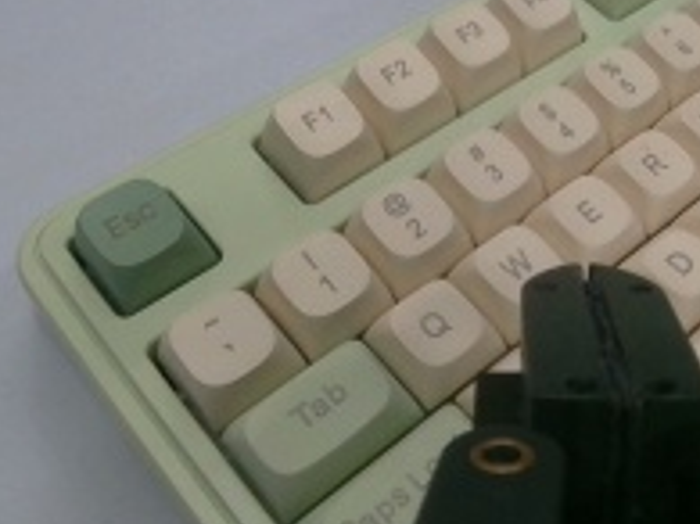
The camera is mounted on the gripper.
larger camera distance pixel <551, 515> or pixel <274, 457> = pixel <274, 457>
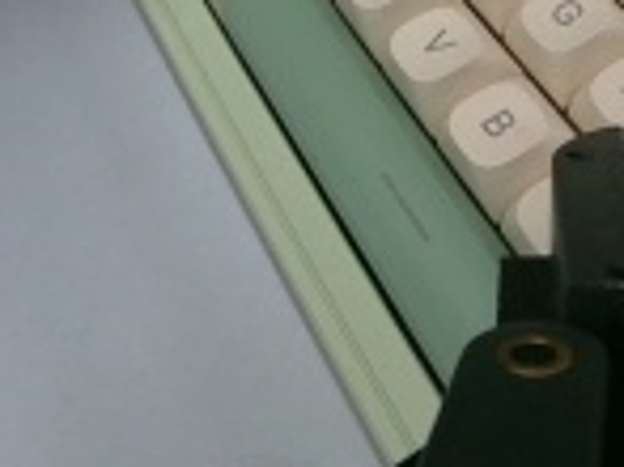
larger camera distance pixel <210, 350> or pixel <379, 350> = pixel <210, 350>
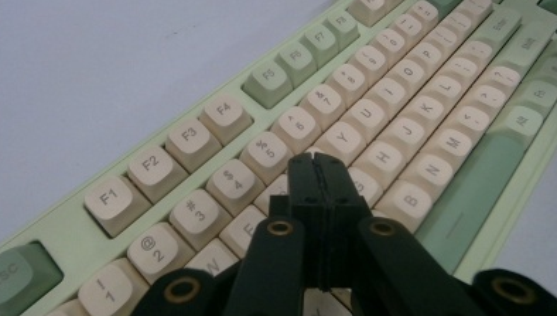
larger camera distance pixel <358, 13> or pixel <256, 200> = pixel <358, 13>
